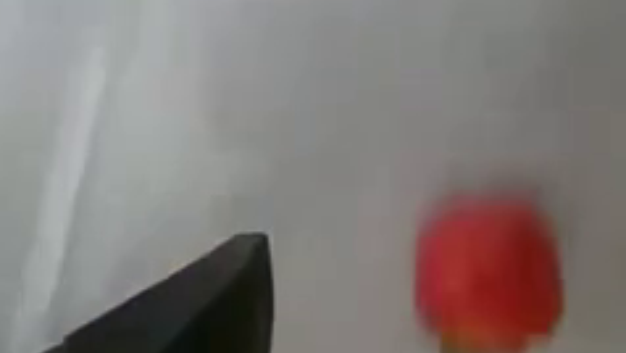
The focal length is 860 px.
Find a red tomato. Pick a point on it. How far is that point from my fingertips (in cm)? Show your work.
Where the fingertips would meet: pixel (487, 279), depth ~ 11.0 cm
Red tomato: pixel (485, 275), depth ~ 18.6 cm
Forward = object depth - fingertip depth = 18.6 - 11.0 = 7.6 cm
Right of the fingertips ~ 0.7 cm
Down from the fingertips ~ 1.3 cm
Distance = sqrt(forward**2 + right**2 + down**2) = sqrt(7.6**2 + 0.7**2 + 1.3**2) = 7.7 cm
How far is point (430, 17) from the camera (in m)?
0.191
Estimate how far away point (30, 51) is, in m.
0.192
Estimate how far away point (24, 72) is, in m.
0.193
